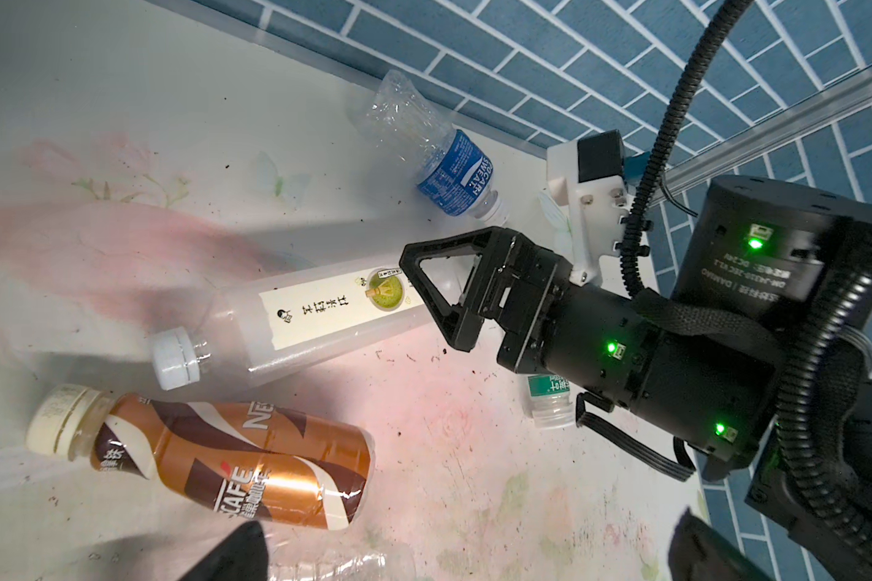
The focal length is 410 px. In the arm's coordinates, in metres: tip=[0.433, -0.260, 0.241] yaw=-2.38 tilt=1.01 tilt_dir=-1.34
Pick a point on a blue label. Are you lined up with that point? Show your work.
Blue label: at (460, 178)
Spot straight below the gripper: (260, 496)
Offset right in the picture ≈ 0.129 m
Offset up in the picture ≈ 0.240 m
Picture right, in the arm's axes = (cos(yaw), sin(yaw)) = (cos(-2.38), sin(-2.38)) = (-0.724, -0.690)
Picture up, in the arm's axes = (-sin(yaw), cos(yaw)) = (0.690, -0.724)
Move = offset right · picture right + offset up · picture up = 0.129 · (-0.724, -0.690) + 0.240 · (0.690, -0.724) = (0.072, -0.263) m
New position = tip + move = (0.433, -0.260) + (0.072, -0.263) = (0.505, -0.523) m
Length of the move = √(0.072² + (-0.263)²) = 0.273 m
Lined up (within 0.02 m)? 0.273 ≥ 0.02, so no
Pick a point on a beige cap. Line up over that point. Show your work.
Beige cap: at (59, 415)
Spot straight below the gripper: (260, 496)
Offset right in the picture ≈ -0.089 m
Offset up in the picture ≈ 0.036 m
Picture right, in the arm's axes = (cos(yaw), sin(yaw)) = (cos(-2.38), sin(-2.38)) = (-0.724, -0.690)
Picture up, in the arm's axes = (-sin(yaw), cos(yaw)) = (0.690, -0.724)
Move = offset right · picture right + offset up · picture up = -0.089 · (-0.724, -0.690) + 0.036 · (0.690, -0.724) = (0.089, 0.035) m
New position = tip + move = (0.433, -0.260) + (0.089, 0.035) = (0.522, -0.225) m
Length of the move = √(0.089² + 0.035²) = 0.096 m
Already lined up (within 0.02 m)? 0.096 ≥ 0.02, so no
